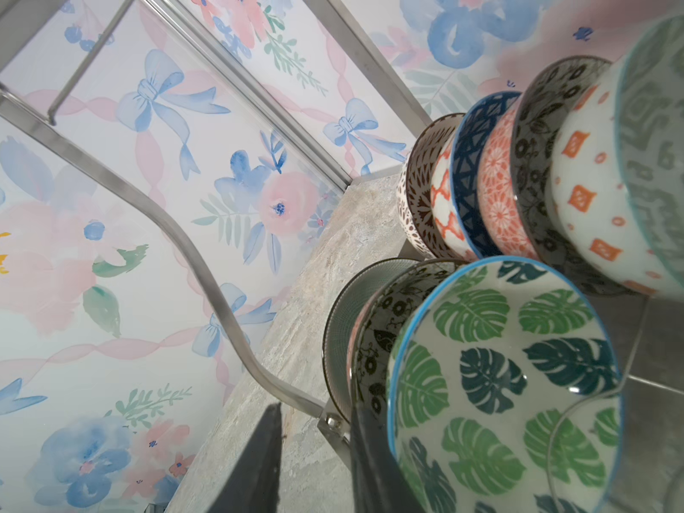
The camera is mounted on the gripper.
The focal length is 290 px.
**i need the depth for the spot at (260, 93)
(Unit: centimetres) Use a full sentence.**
Measured from the camera, the spot at (260, 93) is 55.0 centimetres away.

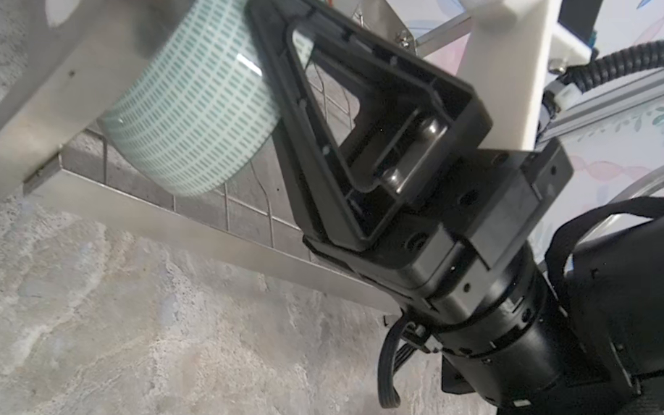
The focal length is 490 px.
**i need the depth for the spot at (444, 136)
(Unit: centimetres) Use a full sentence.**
Measured from the camera, the spot at (444, 136) is 17.8 centimetres away.

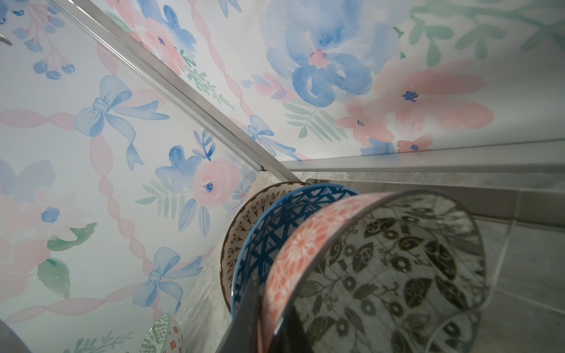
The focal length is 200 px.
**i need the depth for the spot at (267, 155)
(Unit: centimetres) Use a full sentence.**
Measured from the camera, the spot at (267, 155) is 20.6 centimetres away.

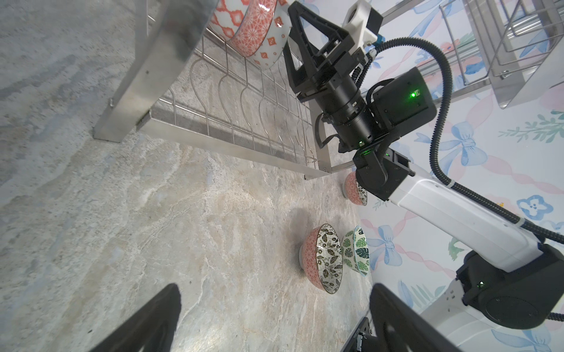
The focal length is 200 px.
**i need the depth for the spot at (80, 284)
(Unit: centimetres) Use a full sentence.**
Measured from the camera, the spot at (80, 284) is 15.4 centimetres away.

